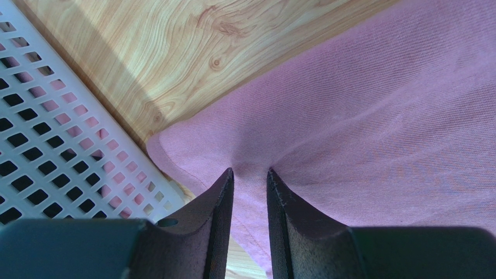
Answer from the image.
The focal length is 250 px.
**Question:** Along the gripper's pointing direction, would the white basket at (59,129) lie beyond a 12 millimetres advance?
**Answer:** Yes

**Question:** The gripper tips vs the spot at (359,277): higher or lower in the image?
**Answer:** Higher

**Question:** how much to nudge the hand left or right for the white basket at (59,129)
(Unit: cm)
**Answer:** Left by 12 centimetres

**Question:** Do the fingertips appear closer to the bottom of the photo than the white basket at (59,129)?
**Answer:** Yes

